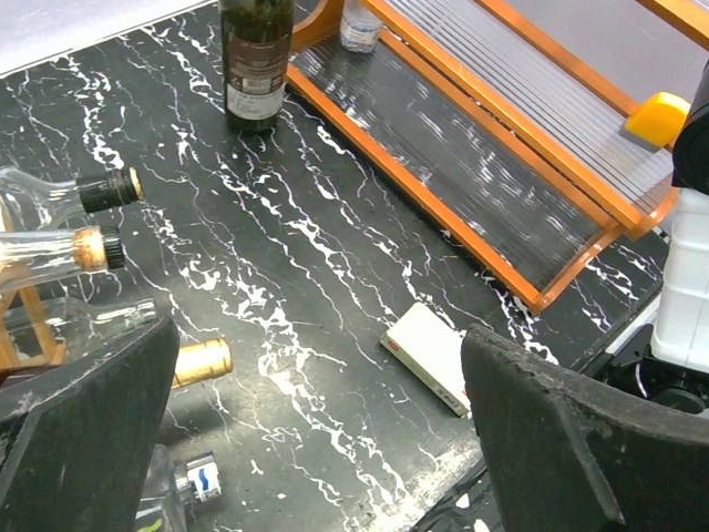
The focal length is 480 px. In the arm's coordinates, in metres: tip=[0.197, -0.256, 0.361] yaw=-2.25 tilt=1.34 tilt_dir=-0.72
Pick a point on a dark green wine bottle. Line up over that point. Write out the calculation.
Dark green wine bottle: at (261, 65)
Spot straight below the gripper: (259, 450)
Gap right in the picture ≈ -0.026 m
Gap up in the picture ≈ 0.383 m
Picture right, in the arm's axes = (cos(yaw), sin(yaw)) = (cos(-2.25), sin(-2.25)) = (-0.628, -0.778)
Picture up, in the arm's axes = (-sin(yaw), cos(yaw)) = (0.778, -0.628)
Move = gap right · picture right + gap up · picture up = -0.026 · (-0.628, -0.778) + 0.383 · (0.778, -0.628) = (0.314, -0.220) m
Goal = tip + move = (0.197, -0.256) + (0.314, -0.220) = (0.511, -0.476) m
Length of the move = √(0.314² + (-0.220)²) = 0.383 m
Lined up before moving (within 0.02 m)? 0.383 ≥ 0.02, so no
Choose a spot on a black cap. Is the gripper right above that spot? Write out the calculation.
Black cap: at (109, 188)
Spot straight below the gripper: (259, 450)
Gap right in the picture ≈ -0.136 m
Gap up in the picture ≈ 0.174 m
Picture right, in the arm's axes = (cos(yaw), sin(yaw)) = (cos(-2.25), sin(-2.25)) = (-0.628, -0.778)
Picture up, in the arm's axes = (-sin(yaw), cos(yaw)) = (0.778, -0.628)
Move = gap right · picture right + gap up · picture up = -0.136 · (-0.628, -0.778) + 0.174 · (0.778, -0.628) = (0.221, -0.003) m
Goal = tip + move = (0.197, -0.256) + (0.221, -0.003) = (0.418, -0.259) m
Length of the move = √(0.221² + (-0.003)²) = 0.221 m
Lined up (within 0.02 m)? 0.221 ≥ 0.02, so no
